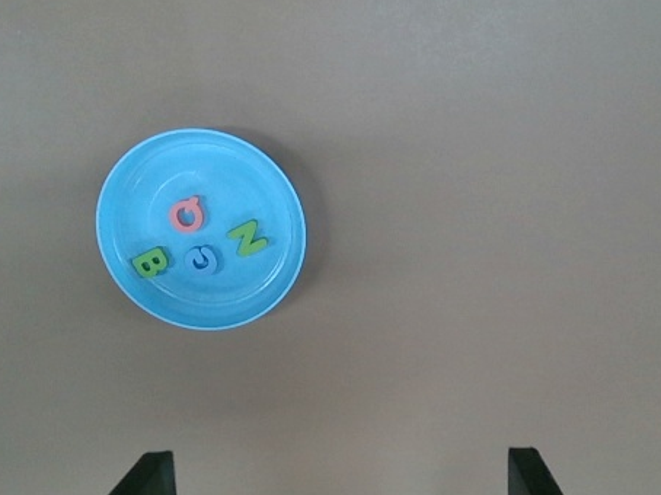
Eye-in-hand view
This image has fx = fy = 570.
1. Which way is the blue plate at (203, 230) from the fingertips, left or right, and how far?
left 159mm
2. I need the approach-axis distance from the fingertips to the blue plate at (203, 230).
around 401mm
3. In the wrist camera, up or down from the end effector centerline, how far is the blue plate at (203, 230)?
up 37mm
